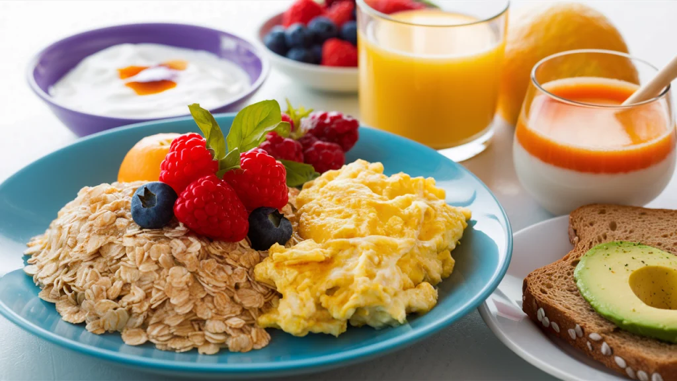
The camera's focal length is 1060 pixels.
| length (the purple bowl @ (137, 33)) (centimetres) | 15 |
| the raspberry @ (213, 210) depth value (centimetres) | 44 |
